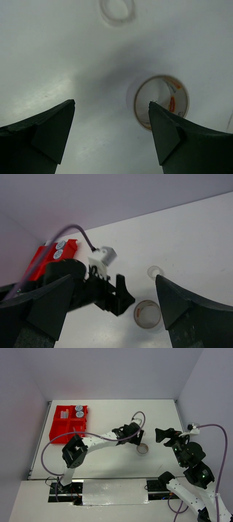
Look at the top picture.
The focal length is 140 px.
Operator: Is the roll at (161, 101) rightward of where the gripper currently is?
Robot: Yep.
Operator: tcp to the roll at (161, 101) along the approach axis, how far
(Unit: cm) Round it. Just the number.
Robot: 6
